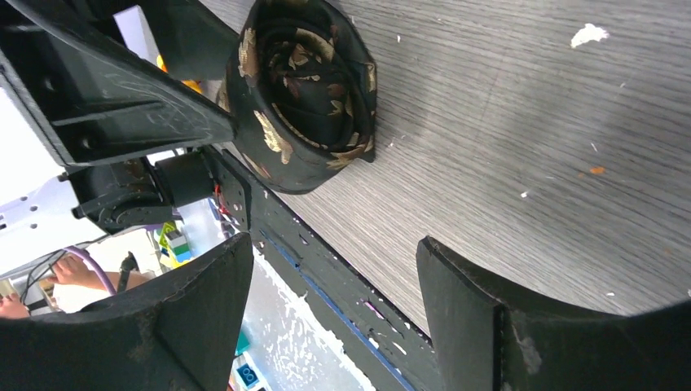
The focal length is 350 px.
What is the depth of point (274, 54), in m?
0.183
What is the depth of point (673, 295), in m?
0.120
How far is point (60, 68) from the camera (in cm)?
15.2
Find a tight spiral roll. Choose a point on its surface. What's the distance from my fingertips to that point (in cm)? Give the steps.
Where the fingertips would meet: at (334, 242), depth ≈ 14.9 cm
Tight spiral roll: at (298, 94), depth ≈ 17.8 cm
Ahead = object depth − fingertip depth = 17.8 − 14.9 = 2.9 cm
Right of the fingertips ≈ -1.9 cm
Down from the fingertips ≈ -7.2 cm
Total distance = √(ahead² + right² + down²) = √(2.9² + (-1.9)² + (-7.2)²) = 8.0 cm
